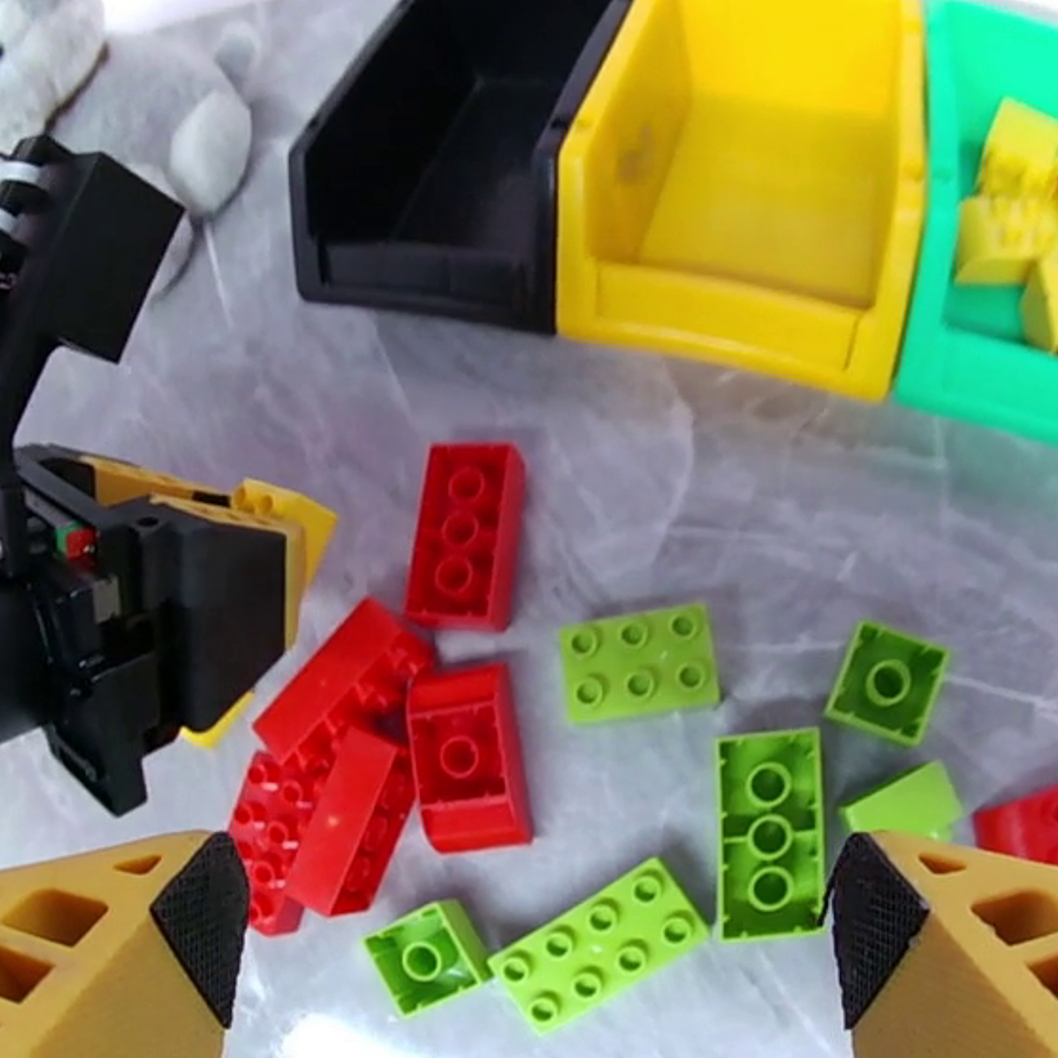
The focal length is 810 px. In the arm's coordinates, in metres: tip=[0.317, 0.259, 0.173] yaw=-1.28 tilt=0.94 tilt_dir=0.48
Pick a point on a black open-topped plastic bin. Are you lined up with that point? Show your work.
Black open-topped plastic bin: at (424, 170)
Going straight down, the gripper lands at: (669, 849)
Offset right in the image ≈ -0.096 m
Offset up in the image ≈ 0.305 m
Image right, in the arm's axes = (cos(yaw), sin(yaw)) = (cos(-1.28), sin(-1.28)) = (0.287, -0.958)
Image up, in the arm's axes = (-sin(yaw), cos(yaw)) = (0.958, 0.287)
Move = offset right × image right + offset up × image up = -0.096 × (0.287, -0.958) + 0.305 × (0.958, 0.287) = (0.265, 0.180) m
Goal = tip + move = (0.317, 0.259) + (0.265, 0.180) = (0.582, 0.439) m
Distance to move = √(0.265² + 0.180²) = 0.320 m
Lined up (within 0.02 m)? 0.320 ≥ 0.02, so no
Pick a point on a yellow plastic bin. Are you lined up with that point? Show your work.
Yellow plastic bin: at (739, 162)
Going straight down, the gripper lands at: (669, 849)
Offset right in the image ≈ 0.054 m
Offset up in the image ≈ 0.278 m
Image right, in the arm's axes = (cos(yaw), sin(yaw)) = (cos(-1.28), sin(-1.28)) = (0.287, -0.958)
Image up, in the arm's axes = (-sin(yaw), cos(yaw)) = (0.958, 0.287)
Move = offset right × image right + offset up × image up = 0.054 × (0.287, -0.958) + 0.278 × (0.958, 0.287) = (0.282, 0.028) m
Goal = tip + move = (0.317, 0.259) + (0.282, 0.028) = (0.599, 0.287) m
Distance to move = √(0.282² + 0.028²) = 0.283 m
Lined up (within 0.02 m)? 0.283 ≥ 0.02, so no
